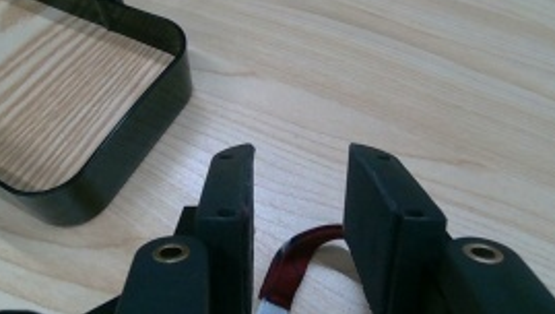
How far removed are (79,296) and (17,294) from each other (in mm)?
24

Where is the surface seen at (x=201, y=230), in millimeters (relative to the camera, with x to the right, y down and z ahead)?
(-13, 12, 75)

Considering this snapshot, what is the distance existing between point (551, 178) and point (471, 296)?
162 mm

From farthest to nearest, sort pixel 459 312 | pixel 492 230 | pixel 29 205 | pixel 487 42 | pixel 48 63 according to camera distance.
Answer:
pixel 487 42, pixel 48 63, pixel 492 230, pixel 29 205, pixel 459 312

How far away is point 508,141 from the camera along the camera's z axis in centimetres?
20.5

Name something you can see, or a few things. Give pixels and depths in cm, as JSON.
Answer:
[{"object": "red-and-white strap", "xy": [281, 281], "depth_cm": 15.9}]

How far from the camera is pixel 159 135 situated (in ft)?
0.654

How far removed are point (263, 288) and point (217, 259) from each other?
3.46 inches

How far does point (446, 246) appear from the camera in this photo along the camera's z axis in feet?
0.238

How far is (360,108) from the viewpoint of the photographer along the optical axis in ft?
0.700

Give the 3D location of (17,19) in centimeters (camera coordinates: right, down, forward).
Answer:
(-13.5, -7.1, 22.9)

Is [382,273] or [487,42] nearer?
[382,273]

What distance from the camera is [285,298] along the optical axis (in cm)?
15.9

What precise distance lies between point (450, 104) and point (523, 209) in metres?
0.058

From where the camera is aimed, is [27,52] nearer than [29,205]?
No

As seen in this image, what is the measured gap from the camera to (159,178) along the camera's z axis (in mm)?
191

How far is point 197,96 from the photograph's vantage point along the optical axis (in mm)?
216

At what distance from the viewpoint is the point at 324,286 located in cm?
16.8
